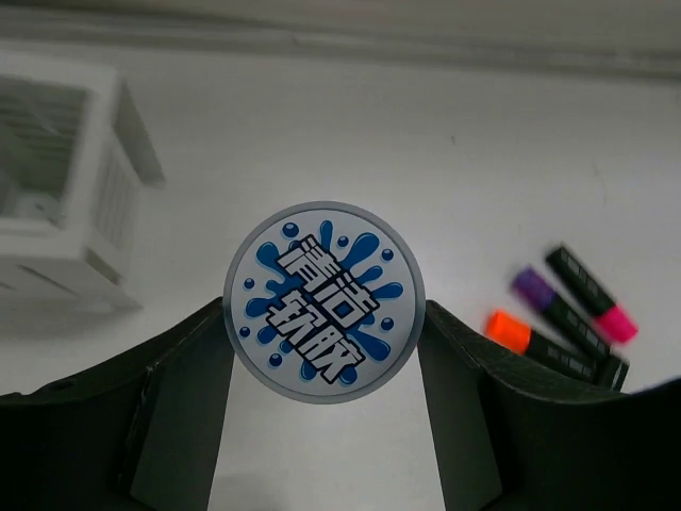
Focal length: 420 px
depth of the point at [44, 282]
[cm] 23.6 centimetres
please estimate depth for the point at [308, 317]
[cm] 12.9 centimetres
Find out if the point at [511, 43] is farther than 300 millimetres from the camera yes
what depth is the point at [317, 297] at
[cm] 12.9 centimetres
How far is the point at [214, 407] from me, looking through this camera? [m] 0.119 metres
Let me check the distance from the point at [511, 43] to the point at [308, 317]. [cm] 47.5 centimetres
